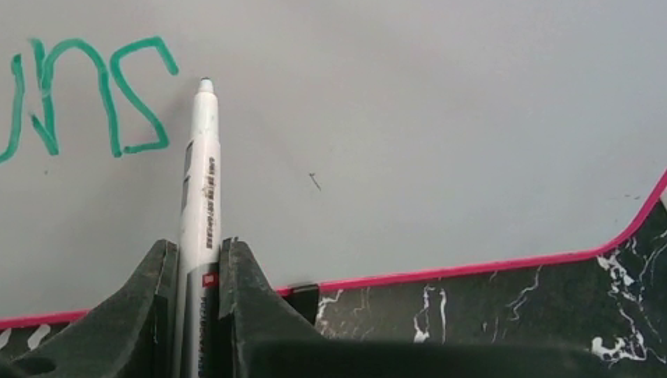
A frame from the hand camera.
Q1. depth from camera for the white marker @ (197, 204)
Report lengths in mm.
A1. 145 millimeters.

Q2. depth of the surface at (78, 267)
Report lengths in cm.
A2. 24 centimeters.

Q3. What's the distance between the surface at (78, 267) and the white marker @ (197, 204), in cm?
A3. 12 centimeters.

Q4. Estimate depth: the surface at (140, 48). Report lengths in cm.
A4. 19 centimeters.

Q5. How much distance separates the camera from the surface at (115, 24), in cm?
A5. 18 centimeters.

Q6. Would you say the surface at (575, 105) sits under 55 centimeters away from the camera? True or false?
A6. True.

